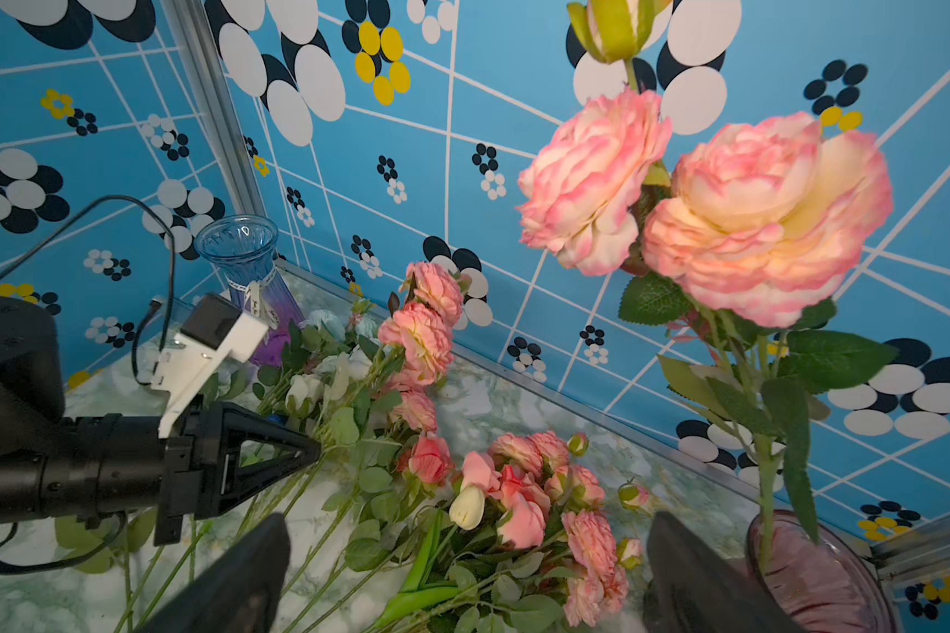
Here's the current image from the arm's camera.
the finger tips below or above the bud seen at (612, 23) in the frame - below
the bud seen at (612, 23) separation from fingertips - 0.174 metres
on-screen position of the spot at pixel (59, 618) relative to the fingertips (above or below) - below
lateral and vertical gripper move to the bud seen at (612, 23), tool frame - 0.057 metres right; 0.120 metres up
